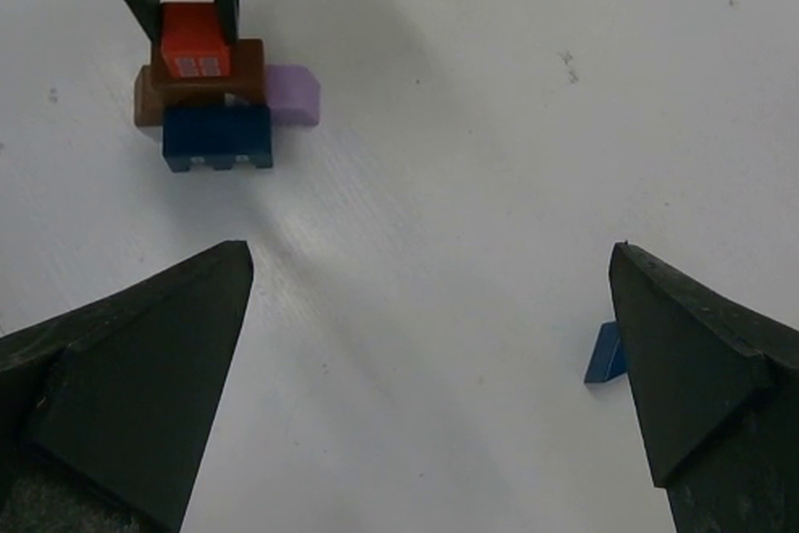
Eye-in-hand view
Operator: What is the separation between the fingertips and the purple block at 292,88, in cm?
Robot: 26.3
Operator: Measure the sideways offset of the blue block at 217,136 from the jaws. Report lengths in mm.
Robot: left 129
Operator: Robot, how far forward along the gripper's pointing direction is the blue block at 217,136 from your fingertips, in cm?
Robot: 16.8
